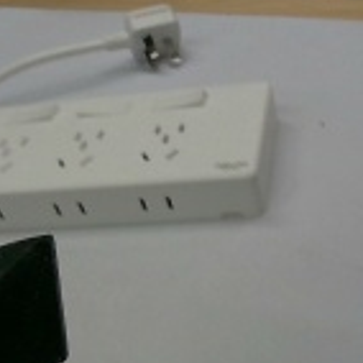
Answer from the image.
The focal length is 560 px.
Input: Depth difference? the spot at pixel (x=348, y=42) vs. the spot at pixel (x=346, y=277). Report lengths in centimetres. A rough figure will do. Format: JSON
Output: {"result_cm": 17}
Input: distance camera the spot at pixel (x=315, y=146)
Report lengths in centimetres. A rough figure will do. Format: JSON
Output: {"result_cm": 29}
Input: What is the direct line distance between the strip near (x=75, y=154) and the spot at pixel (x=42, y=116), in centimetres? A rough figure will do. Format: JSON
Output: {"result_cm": 5}
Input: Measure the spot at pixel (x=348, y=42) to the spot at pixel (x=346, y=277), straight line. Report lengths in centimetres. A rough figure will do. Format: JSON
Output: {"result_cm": 22}
